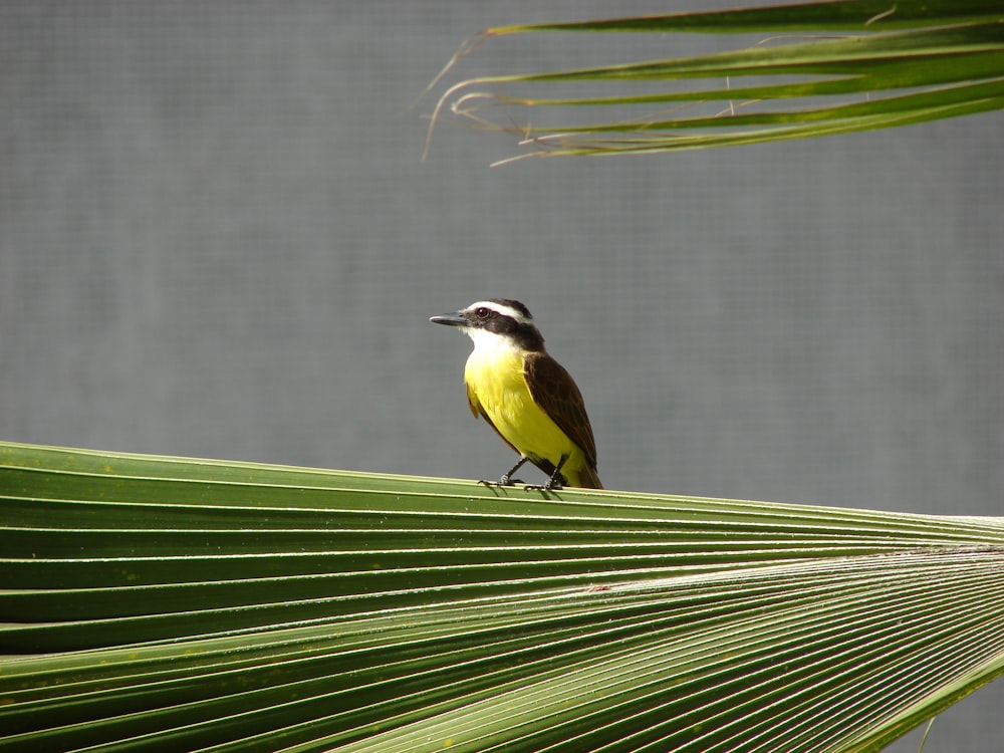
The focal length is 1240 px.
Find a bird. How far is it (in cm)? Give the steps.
Pixel: (525, 395)
Edges: (475, 302), (583, 487)
Apparent span = √((583 − 475)² + (487 − 302)²) = 214 px
Real span ≈ 12.5 cm
Distance from the camera = focal length × real span ÷ apparent span = 1240 × 12.5 ÷ 214 = 72.4 cm
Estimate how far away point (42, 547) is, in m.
0.357
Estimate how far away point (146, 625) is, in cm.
36.2
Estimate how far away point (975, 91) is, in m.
0.317
